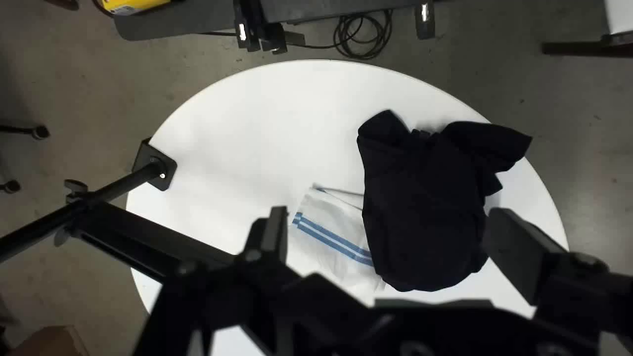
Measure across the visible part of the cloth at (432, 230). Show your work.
Real span ≈ 27.6 cm
Endpoints: (424, 291), (446, 125)
Span in pixels = √((446 - 424)² + (291 - 125)²) = 167 px
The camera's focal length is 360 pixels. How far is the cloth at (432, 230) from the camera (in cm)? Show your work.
Depth = focal length · real span / span in pixels = 360 · 27.6 / 167 = 59.5 cm
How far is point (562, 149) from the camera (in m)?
1.246
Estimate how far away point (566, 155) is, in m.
1.250
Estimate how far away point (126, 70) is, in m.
1.543
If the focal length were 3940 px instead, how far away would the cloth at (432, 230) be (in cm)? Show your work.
Depth = focal length · real span / span in pixels = 3940 · 27.6 / 167 = 651.2 cm
